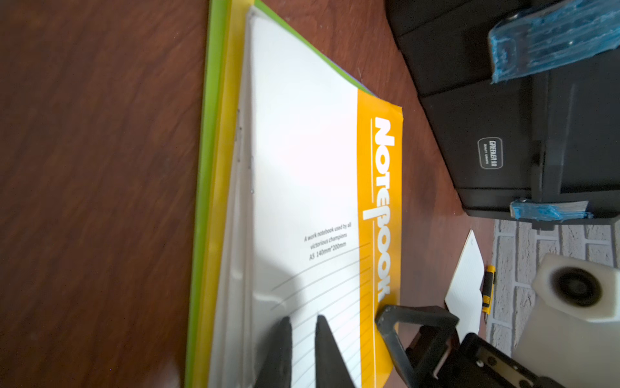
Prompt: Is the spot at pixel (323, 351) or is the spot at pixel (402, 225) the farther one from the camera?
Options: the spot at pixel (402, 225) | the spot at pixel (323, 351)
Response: the spot at pixel (402, 225)

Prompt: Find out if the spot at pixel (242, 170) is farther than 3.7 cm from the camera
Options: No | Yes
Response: Yes

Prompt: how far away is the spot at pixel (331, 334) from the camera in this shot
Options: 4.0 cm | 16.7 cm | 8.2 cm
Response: 8.2 cm

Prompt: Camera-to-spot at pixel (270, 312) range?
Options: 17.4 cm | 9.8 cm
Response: 9.8 cm

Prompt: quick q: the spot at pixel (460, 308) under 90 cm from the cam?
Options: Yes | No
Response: Yes

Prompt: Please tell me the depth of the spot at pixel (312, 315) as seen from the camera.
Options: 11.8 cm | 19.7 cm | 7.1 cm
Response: 11.8 cm

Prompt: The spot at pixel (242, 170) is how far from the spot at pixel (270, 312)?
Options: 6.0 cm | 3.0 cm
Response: 6.0 cm

